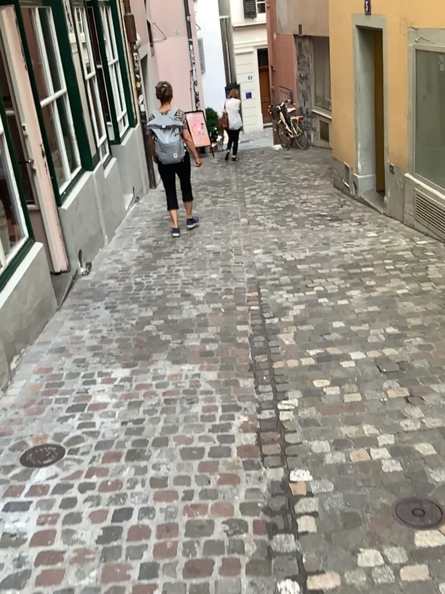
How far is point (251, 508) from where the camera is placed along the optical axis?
2413 millimetres

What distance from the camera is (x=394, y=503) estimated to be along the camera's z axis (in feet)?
7.78

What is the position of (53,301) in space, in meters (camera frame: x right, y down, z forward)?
(-1.26, 0.04, 4.88)

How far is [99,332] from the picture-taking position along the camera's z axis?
14.1ft

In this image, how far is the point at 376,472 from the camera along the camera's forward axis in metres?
2.57

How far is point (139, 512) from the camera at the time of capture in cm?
242

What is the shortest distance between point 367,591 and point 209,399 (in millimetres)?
1461

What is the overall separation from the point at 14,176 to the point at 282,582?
327 centimetres

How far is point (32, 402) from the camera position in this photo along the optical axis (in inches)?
132

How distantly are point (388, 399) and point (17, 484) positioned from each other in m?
1.72

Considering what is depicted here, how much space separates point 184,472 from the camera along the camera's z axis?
8.73 feet

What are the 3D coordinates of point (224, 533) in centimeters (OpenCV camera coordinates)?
(1, 82, 229)

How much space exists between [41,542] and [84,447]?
0.63 m

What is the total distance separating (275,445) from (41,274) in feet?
7.97

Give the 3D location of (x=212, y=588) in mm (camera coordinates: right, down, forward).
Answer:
(-32, 903, 2039)

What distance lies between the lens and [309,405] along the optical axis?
3.16 metres

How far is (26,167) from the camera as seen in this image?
15.0ft
